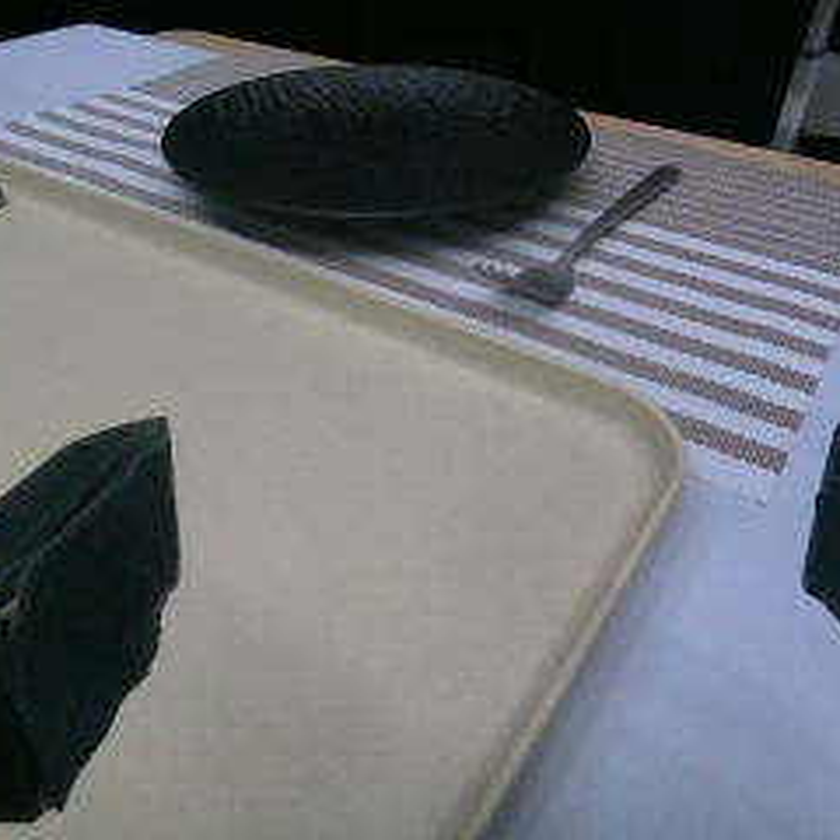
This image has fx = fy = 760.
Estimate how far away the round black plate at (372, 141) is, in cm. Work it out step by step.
Real size ≈ 20.3 cm
Edges: (162, 141), (589, 141)
Size in the image = 589 - 162 = 427 px
Depth = focal length × real size / size in the image = 760 × 20.3 / 427 = 36.1 cm
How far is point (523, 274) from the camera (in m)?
0.30
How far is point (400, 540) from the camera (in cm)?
19.8
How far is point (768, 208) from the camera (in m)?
0.36
